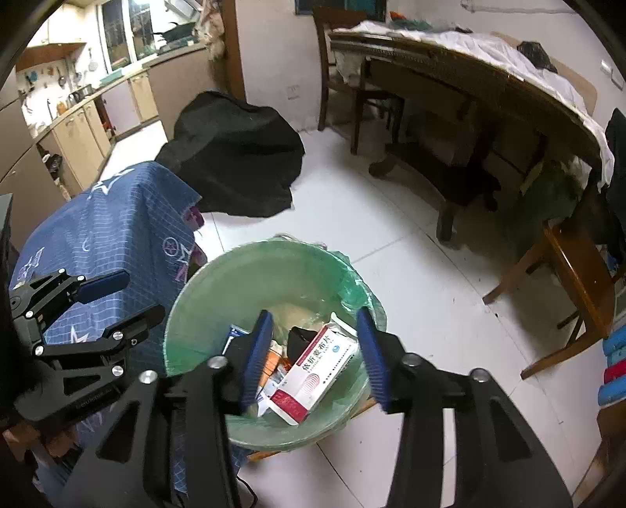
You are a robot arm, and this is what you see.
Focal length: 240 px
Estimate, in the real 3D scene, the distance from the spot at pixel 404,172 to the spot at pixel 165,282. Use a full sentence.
From the spot at pixel 404,172 to the spot at pixel 165,282 it is 1231mm.
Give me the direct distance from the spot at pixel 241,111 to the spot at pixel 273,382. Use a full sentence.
The spot at pixel 273,382 lies at a distance from the spot at pixel 241,111 of about 1327mm.
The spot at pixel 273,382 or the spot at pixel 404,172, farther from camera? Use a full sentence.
Of the spot at pixel 273,382 and the spot at pixel 404,172, the camera is farther from the spot at pixel 404,172.
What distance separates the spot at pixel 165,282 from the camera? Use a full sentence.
The distance from the camera to the spot at pixel 165,282 is 361mm.
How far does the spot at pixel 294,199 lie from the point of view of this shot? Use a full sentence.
The z-distance from the camera to the spot at pixel 294,199 is 1066mm.
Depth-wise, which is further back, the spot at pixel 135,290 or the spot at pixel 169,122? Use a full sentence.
Between the spot at pixel 169,122 and the spot at pixel 135,290, the one that lies farther from the camera is the spot at pixel 169,122.
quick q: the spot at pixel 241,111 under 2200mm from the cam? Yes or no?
Yes.
